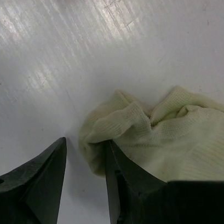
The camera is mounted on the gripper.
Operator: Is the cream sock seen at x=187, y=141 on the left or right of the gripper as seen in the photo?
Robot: Right
